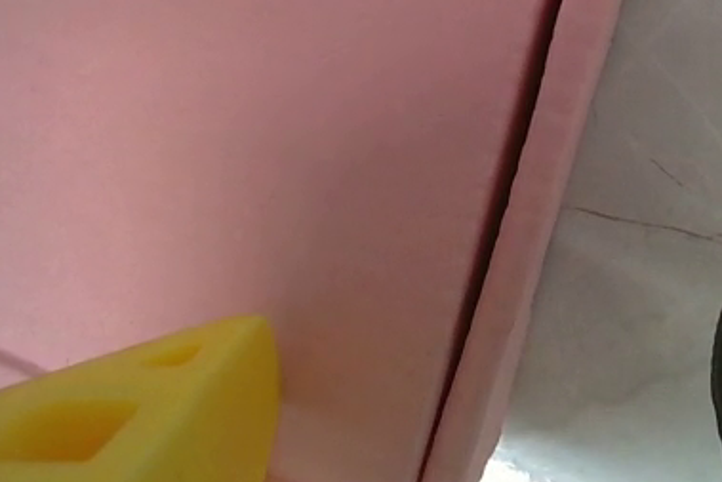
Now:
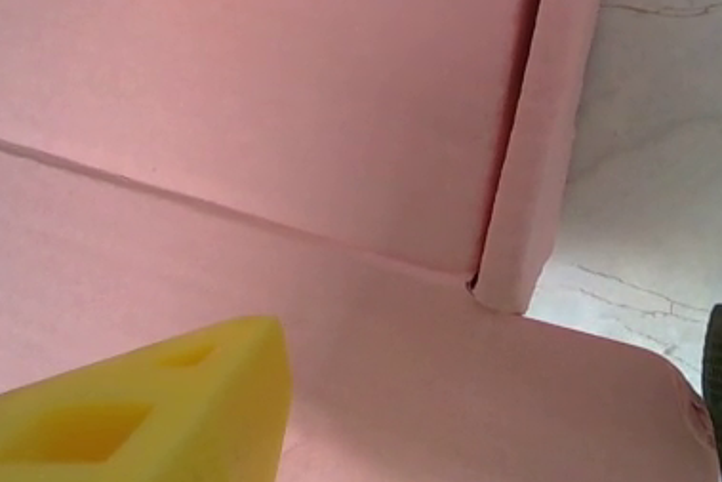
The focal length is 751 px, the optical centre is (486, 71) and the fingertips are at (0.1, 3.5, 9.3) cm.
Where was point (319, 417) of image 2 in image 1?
out of view
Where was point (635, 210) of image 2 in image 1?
[677, 440]
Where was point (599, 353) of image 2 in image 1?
out of view
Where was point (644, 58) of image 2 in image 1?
[696, 283]
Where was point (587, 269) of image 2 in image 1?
out of view
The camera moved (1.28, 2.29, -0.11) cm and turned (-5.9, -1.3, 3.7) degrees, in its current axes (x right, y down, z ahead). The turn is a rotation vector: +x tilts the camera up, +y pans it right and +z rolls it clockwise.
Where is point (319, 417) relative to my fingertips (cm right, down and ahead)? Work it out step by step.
Match in image 1: out of view, so can't triangulate
Depth by eye ≈ 10.5 cm
Right of the camera = (x - centre x) · depth / focal length = (319 - 486) · 10.5 / 751 = -2.3 cm
Down from the camera = (y - centre y) · depth / focal length = (417 - 71) · 10.5 / 751 = 4.8 cm
Offset = (right, down, depth) - fingertips = (-2.3, 4.8, 10.5) - (0.1, 3.5, 9.3) = (-2.4, 1.3, 1.2) cm
If I closed now, would that point be between the fingertips? maybe
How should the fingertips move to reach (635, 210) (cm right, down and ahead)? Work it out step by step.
Match in image 1: (677, 440)
Lens distortion: small
With the camera's turn undone = (677, 440) rotated by (5.9, 1.3, -3.7) degrees = (707, 337)
Disparity in y = 337 - 210 = 127 px
Pixels from centre = 337 - 71 = 266 px
Depth = (focal length · move down - pixels from centre · move ahead) / disparity = (751 · 2.29 - 266 · (-0.11)) / 127 = (1719.79 - (-29.26)) / 127 = 1749.05 / 127 = 13.8 cm
Right of the camera = (x - centre x) · depth / focal length = (635 - 486) · 13.8 / 751 = 2.7 cm
Down from the camera = (y - centre y) · depth / focal length = (210 - 71) · 13.8 / 751 = 2.6 cm
Offset = (right, down, depth) - fingertips = (2.7, 2.6, 13.8) - (0.1, 3.5, 9.3) = (2.6, -0.9, 4.5) cm
If I closed now, would that point be between the fingertips? no
